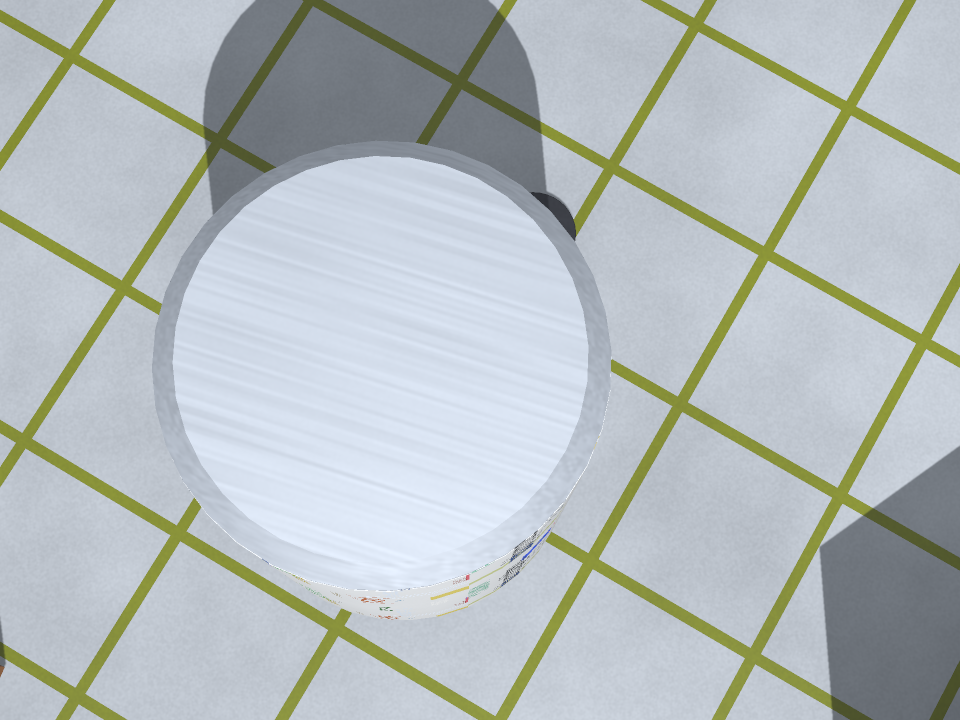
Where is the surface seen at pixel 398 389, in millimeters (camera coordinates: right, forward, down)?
(-13, 259, 5)

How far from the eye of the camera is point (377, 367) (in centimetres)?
25.9

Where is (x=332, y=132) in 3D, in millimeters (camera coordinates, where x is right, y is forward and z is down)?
(-34, 383, -53)

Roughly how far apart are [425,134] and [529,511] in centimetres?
14.9

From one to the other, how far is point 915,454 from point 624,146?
0.318 feet

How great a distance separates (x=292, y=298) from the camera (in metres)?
0.261

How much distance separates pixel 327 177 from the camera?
266 mm

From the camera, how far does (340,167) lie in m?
0.266

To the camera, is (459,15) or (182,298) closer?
(182,298)

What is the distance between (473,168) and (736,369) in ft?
0.409

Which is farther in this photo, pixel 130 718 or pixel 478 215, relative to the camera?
pixel 130 718

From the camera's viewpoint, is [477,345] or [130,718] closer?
[477,345]

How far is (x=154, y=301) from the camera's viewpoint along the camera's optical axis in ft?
1.227

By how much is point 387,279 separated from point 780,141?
153mm

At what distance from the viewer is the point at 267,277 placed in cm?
26.2

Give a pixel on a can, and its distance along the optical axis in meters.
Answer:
(384, 375), 0.259 meters

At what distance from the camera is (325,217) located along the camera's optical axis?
0.264 meters

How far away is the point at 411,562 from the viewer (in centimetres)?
25.4
